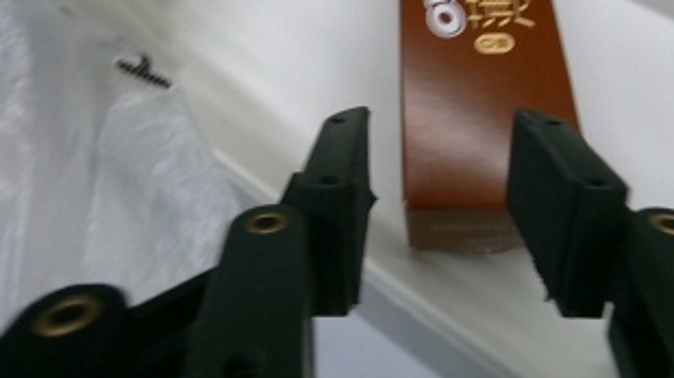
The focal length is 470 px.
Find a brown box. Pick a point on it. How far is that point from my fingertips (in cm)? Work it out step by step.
Where the fingertips would meet: at (436, 157), depth ≈ 11.2 cm
Brown box: at (481, 53), depth ≈ 15.8 cm
Forward = object depth - fingertip depth = 15.8 - 11.2 = 4.6 cm
Right of the fingertips ≈ 1.9 cm
Down from the fingertips ≈ -3.2 cm
Distance = √(forward² + right² + down²) = √(4.6² + 1.9² + (-3.2)²) = 5.9 cm
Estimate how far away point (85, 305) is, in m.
0.059
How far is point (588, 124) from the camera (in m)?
0.200
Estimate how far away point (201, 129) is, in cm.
20.4
